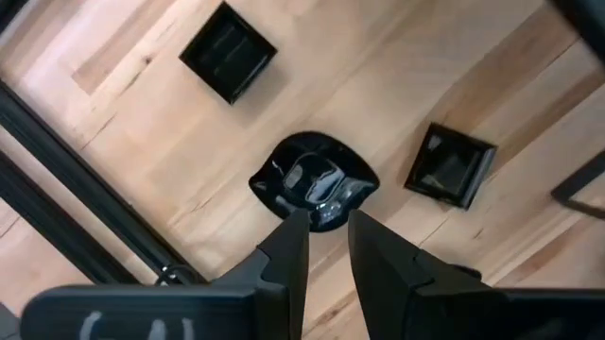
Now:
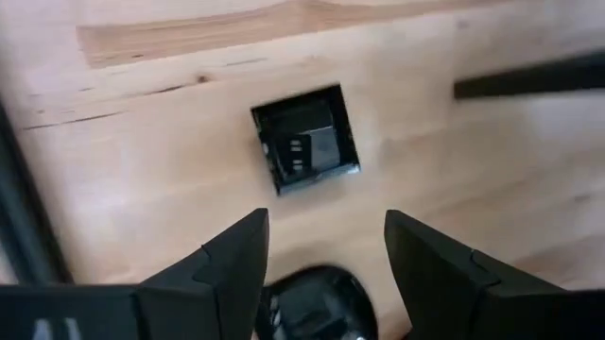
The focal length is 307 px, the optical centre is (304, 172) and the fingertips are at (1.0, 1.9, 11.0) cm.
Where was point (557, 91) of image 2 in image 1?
out of view
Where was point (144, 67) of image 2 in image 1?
[113, 75]
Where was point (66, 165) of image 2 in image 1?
[111, 160]
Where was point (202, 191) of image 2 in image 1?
[188, 137]
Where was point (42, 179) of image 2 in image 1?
[105, 175]
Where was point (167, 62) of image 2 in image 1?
[123, 64]
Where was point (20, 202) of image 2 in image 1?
[100, 190]
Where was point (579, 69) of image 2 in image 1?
out of view
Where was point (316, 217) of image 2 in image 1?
[276, 109]
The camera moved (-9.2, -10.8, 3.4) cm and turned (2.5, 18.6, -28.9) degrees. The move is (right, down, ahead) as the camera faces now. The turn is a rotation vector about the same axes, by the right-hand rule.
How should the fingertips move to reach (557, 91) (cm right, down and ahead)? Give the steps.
Same point in image 1: out of view, so can't triangulate
Estimated depth ≈ 16.1 cm
Right of the camera ≈ 13.4 cm
Down from the camera ≈ -4.4 cm
Offset = (right, down, depth) - fingertips = (13.4, -4.4, 16.1) - (1.0, 1.9, 11.0) = (12.4, -6.3, 5.1) cm
If I closed now, would that point be between the fingertips? no
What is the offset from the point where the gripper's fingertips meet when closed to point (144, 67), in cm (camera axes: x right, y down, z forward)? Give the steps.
Same point in image 1: (113, 75)
Lens distortion: small
Corrected for the turn = (113, 75) rotated by (-2.5, -18.6, 28.9) degrees = (43, -63)
Shift in y = -63 - 67 = -130 px
Pixels from centre = -63 - 172 = -235 px
Depth = (focal length · move down - pixels from centre · move ahead) / shift = (307 · (-10.8) - (-235) · 3.4) / (-130) = (-3315.6 - (-799)) / (-130) = -2516.6 / (-130) = 19.4 cm
Right of the camera = (x - centre x) · depth / focal length = (144 - 304) · 19.4 / 307 = -10.1 cm
Down from the camera = (y - centre y) · depth / focal length = (67 - 172) · 19.4 / 307 = -6.6 cm
Offset = (right, down, depth) - fingertips = (-10.1, -6.6, 19.4) - (1.0, 1.9, 11.0) = (-11.1, -8.5, 8.4) cm
If I closed now, would that point be between the fingertips? no
